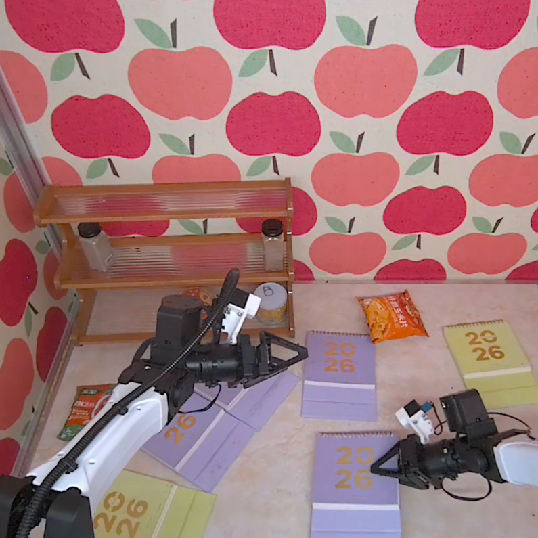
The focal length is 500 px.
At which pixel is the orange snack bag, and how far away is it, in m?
(390, 317), 1.107 m
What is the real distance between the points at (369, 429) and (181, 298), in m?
0.491
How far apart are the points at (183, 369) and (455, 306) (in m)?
0.763
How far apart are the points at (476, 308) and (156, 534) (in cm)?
85.1
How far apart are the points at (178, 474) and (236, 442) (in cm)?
12.1
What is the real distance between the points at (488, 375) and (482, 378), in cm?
1.5
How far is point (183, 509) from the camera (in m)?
0.876
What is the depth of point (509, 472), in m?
0.662
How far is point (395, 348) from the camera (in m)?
1.107
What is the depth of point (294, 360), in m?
0.728
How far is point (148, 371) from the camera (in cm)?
63.6
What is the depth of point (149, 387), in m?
0.585
